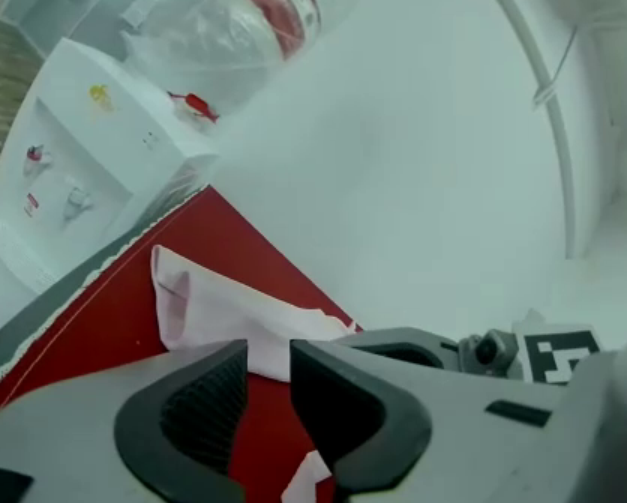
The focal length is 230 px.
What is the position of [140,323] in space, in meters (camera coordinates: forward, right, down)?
(0.129, -0.120, 0.054)

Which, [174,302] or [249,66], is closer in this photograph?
[174,302]

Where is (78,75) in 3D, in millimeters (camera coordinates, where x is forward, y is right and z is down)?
(145, -298, -231)

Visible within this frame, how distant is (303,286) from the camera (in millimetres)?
600

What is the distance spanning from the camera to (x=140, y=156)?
0.221 meters

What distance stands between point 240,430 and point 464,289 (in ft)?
3.571

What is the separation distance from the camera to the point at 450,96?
60.1 centimetres

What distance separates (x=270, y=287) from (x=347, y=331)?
0.896 feet

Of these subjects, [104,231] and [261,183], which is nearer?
[104,231]

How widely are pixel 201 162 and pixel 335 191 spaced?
37.3 cm

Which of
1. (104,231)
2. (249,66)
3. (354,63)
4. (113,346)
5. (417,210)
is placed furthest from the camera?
(417,210)

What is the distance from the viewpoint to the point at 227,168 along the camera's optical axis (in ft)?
1.702

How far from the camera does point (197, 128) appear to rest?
13.17 inches

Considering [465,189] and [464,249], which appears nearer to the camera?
[465,189]

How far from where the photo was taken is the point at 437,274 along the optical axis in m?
0.862

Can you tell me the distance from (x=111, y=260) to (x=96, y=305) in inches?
1.87

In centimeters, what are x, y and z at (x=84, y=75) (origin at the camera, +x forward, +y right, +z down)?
(15.0, -28.8, -23.0)

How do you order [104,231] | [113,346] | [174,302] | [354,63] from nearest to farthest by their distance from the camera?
[113,346] < [174,302] < [104,231] < [354,63]

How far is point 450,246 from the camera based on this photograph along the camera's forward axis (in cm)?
82.9

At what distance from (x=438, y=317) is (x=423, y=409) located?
3.587ft

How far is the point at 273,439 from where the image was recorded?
156mm

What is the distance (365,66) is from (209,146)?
474mm

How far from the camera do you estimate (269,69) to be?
1.044ft
